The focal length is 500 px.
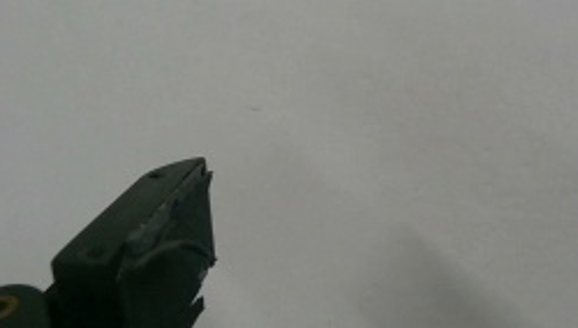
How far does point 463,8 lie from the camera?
0.590ft

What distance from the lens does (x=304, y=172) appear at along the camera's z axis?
0.523ft

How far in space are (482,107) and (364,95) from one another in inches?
1.55

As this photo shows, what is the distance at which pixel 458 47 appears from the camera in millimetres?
172

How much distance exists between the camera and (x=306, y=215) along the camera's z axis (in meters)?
0.152

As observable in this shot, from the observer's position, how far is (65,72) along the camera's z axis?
0.630 ft

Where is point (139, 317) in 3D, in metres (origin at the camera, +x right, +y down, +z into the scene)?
(-0.020, 0.021, 0.072)

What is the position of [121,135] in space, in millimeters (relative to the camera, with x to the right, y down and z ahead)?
(-55, -10, 176)

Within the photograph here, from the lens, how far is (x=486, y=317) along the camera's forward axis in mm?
131

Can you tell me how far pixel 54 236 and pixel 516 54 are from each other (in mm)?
162

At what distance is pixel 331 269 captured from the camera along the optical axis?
14.4 centimetres

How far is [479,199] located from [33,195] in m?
0.140

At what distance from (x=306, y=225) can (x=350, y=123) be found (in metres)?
0.037

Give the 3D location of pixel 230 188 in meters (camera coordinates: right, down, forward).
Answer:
(-0.018, 0.008, 0.161)

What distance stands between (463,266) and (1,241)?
13.9cm

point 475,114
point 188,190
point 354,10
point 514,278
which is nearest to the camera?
point 188,190

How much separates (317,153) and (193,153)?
4.1cm

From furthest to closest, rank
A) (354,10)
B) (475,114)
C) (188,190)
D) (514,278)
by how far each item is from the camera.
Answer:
1. (354,10)
2. (475,114)
3. (514,278)
4. (188,190)

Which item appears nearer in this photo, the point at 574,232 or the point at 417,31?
the point at 574,232

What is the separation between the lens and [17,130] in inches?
7.21

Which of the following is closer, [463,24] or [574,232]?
[574,232]

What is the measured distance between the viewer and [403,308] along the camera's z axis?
135 mm

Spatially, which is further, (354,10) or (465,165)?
(354,10)
